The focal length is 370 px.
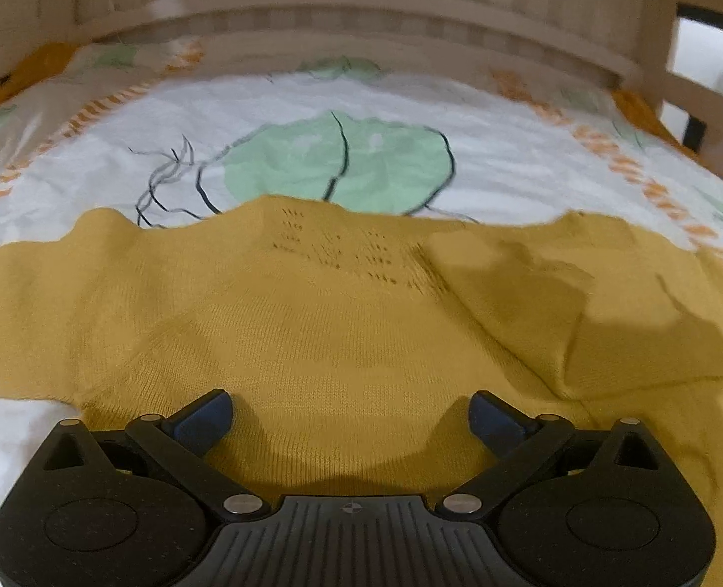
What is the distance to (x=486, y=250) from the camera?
0.658 ft

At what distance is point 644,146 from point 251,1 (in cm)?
99.1

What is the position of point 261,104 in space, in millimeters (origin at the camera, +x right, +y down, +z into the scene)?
(-137, -264, 456)

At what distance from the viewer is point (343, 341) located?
0.490 ft

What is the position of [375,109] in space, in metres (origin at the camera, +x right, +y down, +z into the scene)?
(0.019, -0.240, 0.444)

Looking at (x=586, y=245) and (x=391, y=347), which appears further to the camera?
(x=586, y=245)

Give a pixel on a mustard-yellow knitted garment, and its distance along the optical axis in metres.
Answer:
[336,316], 0.160 metres

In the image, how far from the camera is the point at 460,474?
10.8 cm

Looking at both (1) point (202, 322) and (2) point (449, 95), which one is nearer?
(1) point (202, 322)

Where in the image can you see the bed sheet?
(106, 152)

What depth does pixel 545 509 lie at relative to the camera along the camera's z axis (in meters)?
0.05

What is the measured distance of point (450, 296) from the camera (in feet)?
0.57

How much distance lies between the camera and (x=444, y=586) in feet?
0.13

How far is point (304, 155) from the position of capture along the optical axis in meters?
0.32

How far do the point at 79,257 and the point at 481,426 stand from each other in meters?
0.22

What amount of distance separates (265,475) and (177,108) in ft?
1.73

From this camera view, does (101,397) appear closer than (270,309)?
Yes

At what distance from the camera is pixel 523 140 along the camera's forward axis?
406 millimetres

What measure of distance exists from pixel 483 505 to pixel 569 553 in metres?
0.02
